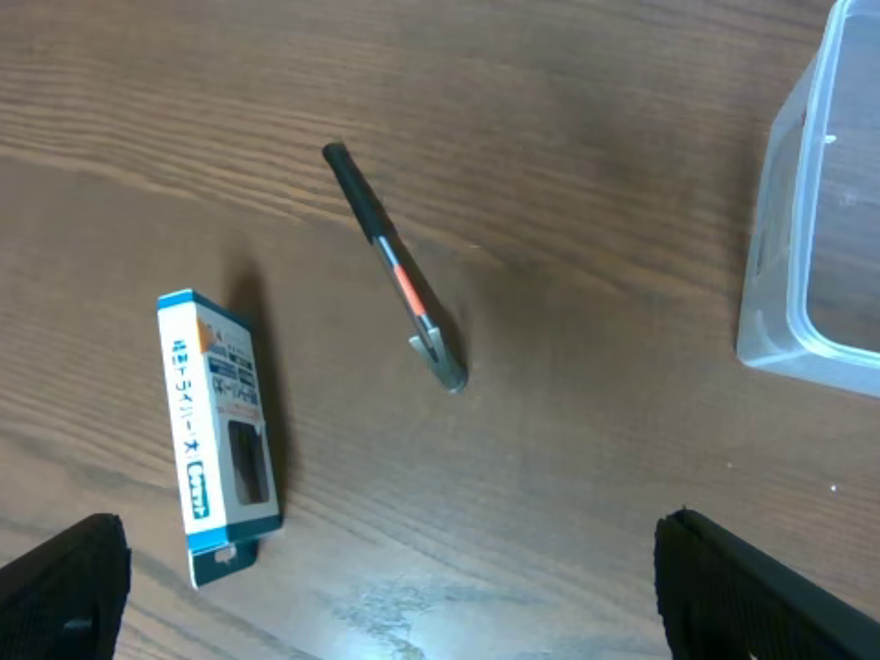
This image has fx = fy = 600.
**Which side border of the image, left or right, has more space between it and the blue-and-white box at [208, 349]?**
right

**Would the test x < width / 2 evaluate to true for the container at [868, 283]?**
no

